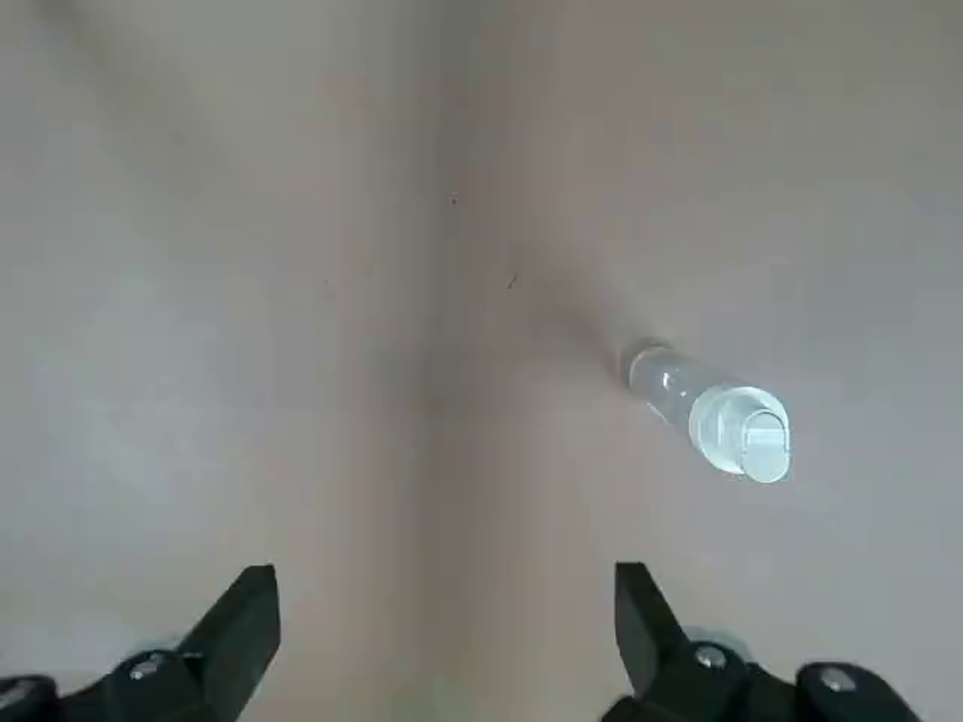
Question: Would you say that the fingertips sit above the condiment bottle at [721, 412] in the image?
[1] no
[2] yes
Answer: 1

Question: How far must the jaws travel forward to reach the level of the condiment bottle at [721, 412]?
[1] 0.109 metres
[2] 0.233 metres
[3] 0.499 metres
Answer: 2

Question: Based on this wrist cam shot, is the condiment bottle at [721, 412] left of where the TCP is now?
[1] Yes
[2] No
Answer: 2

